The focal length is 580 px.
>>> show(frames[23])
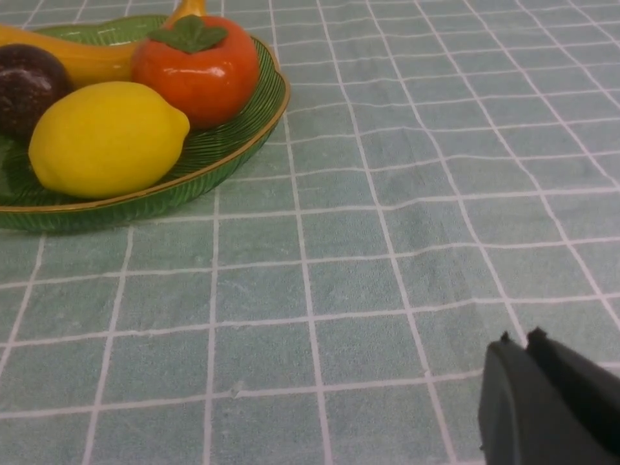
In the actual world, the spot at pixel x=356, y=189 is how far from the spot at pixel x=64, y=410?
20.2 cm.

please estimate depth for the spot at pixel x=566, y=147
38.9 cm.

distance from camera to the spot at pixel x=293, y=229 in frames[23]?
33.2 cm.

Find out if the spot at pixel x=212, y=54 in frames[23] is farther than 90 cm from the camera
No.

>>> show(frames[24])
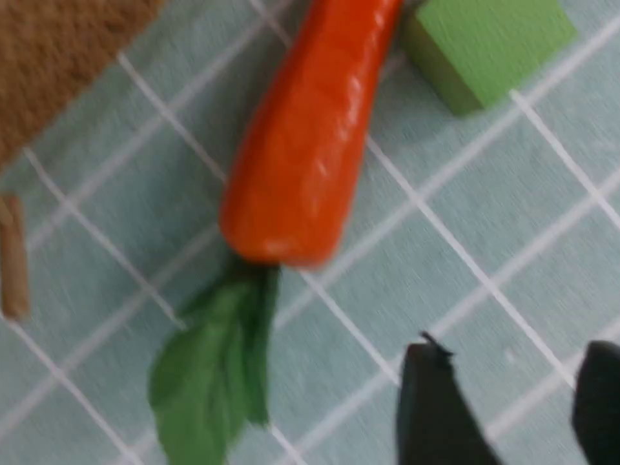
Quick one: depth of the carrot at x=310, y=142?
18.1 cm.

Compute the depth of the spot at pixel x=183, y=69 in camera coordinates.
21.2 cm.

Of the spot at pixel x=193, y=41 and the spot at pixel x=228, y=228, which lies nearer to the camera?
The spot at pixel x=228, y=228.

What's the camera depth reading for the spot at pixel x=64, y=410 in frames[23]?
24.7 cm.

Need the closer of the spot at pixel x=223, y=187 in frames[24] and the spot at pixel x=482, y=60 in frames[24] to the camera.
The spot at pixel x=482, y=60 in frames[24].

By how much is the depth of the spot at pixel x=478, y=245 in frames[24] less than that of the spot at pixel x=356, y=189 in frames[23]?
14.5 cm.

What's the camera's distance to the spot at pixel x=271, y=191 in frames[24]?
17.8 cm.

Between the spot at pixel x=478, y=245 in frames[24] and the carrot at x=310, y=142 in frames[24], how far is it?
7.6 cm.

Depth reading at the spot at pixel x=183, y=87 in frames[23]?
36.5 cm.

